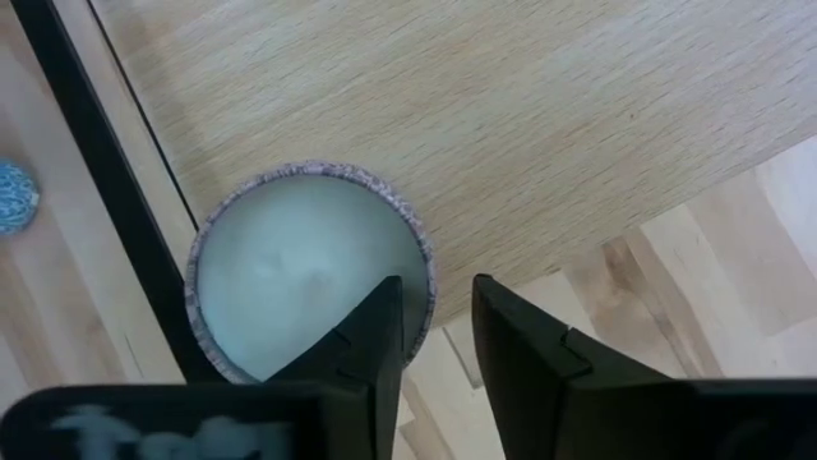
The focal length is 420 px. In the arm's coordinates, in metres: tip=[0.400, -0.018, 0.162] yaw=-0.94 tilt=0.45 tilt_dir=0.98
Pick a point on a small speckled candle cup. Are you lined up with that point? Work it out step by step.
Small speckled candle cup: at (307, 276)
Spot straight below the gripper: (463, 271)
Error right in the picture ≈ -0.041 m
Error up in the picture ≈ 0.005 m
Picture right, in the arm's axes = (cos(yaw), sin(yaw)) = (cos(-0.94), sin(-0.94)) = (0.590, -0.808)
Picture up, in the arm's axes = (-sin(yaw), cos(yaw)) = (0.808, 0.590)
Move = error right · picture right + error up · picture up = -0.041 · (0.590, -0.808) + 0.005 · (0.808, 0.590) = (-0.020, 0.036) m
Target = tip + move = (0.400, -0.018) + (-0.020, 0.036) = (0.380, 0.018) m
Length of the move = √((-0.020)² + 0.036²) = 0.041 m
Lined up (within 0.02 m)? 0.041 ≥ 0.02, so no
